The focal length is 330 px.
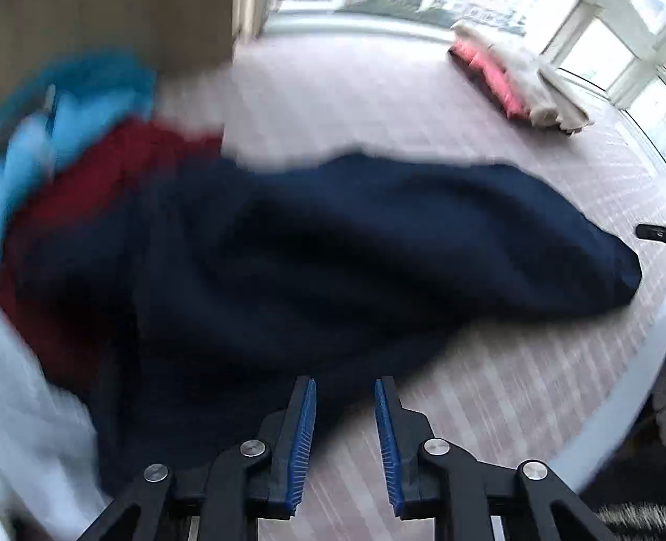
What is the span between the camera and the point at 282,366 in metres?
0.183

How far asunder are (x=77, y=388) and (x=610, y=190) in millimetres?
794

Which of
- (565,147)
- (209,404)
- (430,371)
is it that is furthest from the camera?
(565,147)

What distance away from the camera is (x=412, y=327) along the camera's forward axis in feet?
0.718

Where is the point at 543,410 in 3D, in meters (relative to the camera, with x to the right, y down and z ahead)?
(0.193, 0.125, 0.229)

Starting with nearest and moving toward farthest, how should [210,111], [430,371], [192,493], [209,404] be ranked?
[192,493]
[209,404]
[430,371]
[210,111]

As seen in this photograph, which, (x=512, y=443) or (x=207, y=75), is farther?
(x=207, y=75)

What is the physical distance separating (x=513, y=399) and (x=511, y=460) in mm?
54

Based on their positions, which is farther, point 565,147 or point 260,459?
point 565,147

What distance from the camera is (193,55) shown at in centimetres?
35.2

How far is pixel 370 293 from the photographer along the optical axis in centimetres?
20.7

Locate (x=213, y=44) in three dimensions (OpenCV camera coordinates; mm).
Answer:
(-170, -322, 351)

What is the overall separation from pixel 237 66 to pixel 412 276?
0.394 m

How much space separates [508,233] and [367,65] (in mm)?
357

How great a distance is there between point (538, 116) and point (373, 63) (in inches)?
10.83

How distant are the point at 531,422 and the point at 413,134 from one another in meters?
0.339

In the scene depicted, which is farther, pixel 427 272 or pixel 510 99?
pixel 510 99

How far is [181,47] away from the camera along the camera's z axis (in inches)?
13.08

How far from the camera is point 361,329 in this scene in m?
0.208

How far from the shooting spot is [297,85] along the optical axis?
0.372 metres

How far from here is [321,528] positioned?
170 mm

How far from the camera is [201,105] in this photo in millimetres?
331

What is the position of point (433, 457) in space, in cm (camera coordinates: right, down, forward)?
(2.4, 4.4, 6.5)
